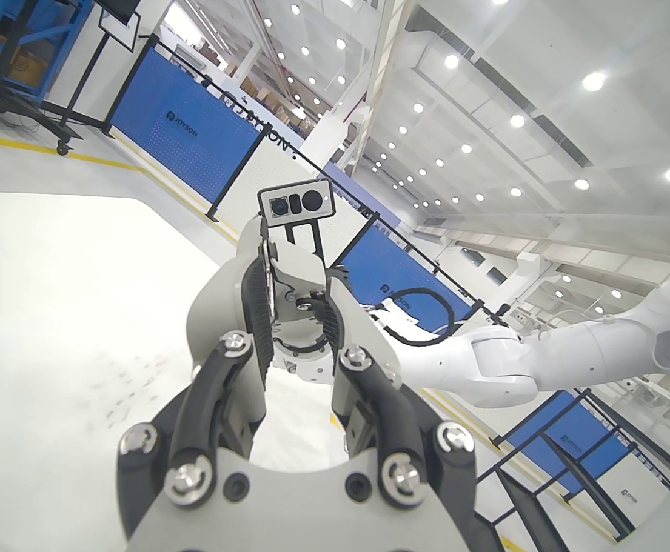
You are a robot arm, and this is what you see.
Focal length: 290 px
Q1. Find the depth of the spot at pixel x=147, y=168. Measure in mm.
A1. From the viewpoint of this photo, the spot at pixel x=147, y=168 is 2958 mm away.

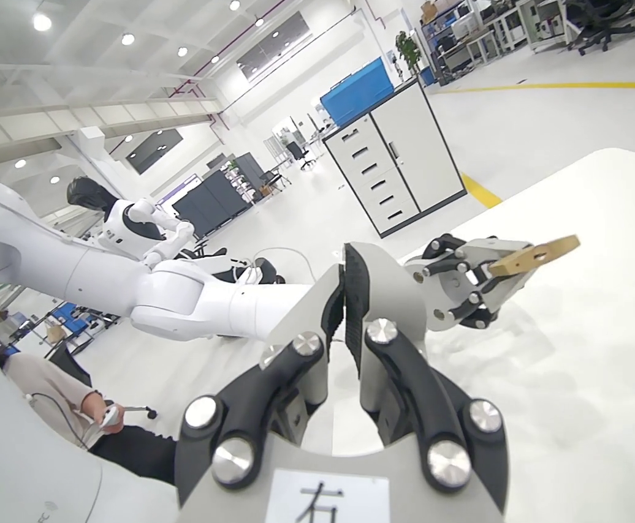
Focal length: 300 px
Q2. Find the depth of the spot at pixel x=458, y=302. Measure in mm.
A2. From the viewpoint of this photo, the spot at pixel x=458, y=302 is 244 mm away.

